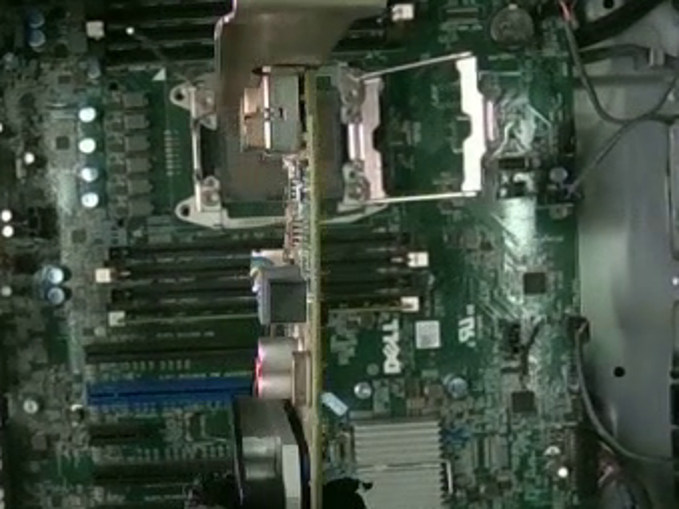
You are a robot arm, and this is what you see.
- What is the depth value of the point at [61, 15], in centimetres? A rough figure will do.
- Approximately 37 centimetres.
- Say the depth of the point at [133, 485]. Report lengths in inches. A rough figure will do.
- Looks like 15 inches.
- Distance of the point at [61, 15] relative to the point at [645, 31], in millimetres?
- It's about 293 millimetres.
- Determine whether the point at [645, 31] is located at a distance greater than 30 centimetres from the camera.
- Yes.
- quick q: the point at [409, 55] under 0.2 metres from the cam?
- No.
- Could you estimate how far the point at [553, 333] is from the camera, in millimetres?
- 402 millimetres, roughly.
